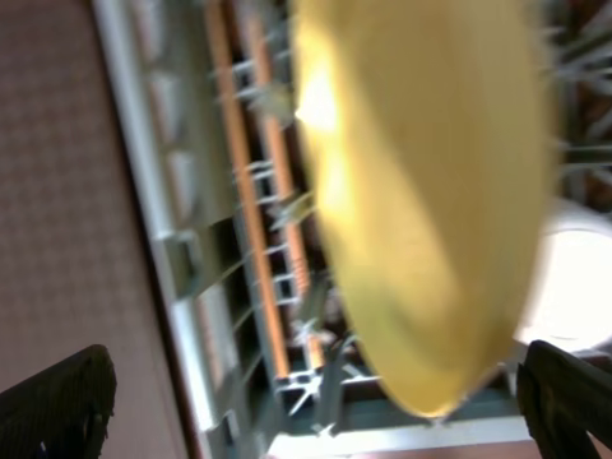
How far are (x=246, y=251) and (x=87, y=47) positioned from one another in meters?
0.173

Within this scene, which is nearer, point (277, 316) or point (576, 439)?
point (576, 439)

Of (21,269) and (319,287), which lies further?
(21,269)

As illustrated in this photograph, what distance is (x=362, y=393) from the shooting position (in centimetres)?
28.5

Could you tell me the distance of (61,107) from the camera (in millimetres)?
283

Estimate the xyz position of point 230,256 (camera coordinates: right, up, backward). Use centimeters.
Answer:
(-4.5, -1.6, -25.0)

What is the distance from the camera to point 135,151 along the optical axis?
7.08 inches

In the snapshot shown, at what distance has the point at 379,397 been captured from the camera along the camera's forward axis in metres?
0.283

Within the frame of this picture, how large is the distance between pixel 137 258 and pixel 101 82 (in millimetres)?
121

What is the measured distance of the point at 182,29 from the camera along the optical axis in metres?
0.223

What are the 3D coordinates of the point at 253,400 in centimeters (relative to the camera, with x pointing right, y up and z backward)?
(-3.4, -11.0, -26.5)

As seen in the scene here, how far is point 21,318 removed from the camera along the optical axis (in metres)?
0.314

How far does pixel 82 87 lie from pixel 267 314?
0.646ft

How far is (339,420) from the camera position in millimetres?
277

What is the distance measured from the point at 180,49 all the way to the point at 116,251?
15.1 centimetres

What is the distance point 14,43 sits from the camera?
28.0 centimetres

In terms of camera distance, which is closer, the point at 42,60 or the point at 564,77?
the point at 564,77
